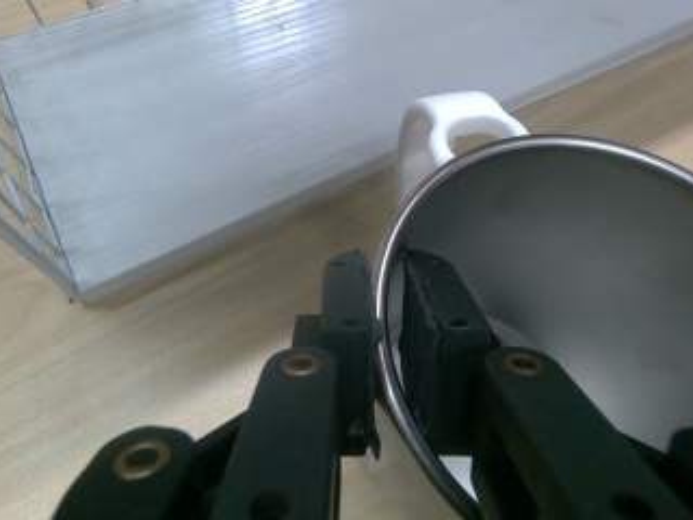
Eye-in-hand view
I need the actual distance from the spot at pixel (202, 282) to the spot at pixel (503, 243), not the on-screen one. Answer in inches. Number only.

4.7

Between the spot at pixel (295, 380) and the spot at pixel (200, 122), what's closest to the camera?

spot at pixel (295, 380)

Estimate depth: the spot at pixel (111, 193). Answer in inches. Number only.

7.6

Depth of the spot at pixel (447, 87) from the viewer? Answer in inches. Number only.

9.1

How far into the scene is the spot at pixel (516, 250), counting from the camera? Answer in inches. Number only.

6.3

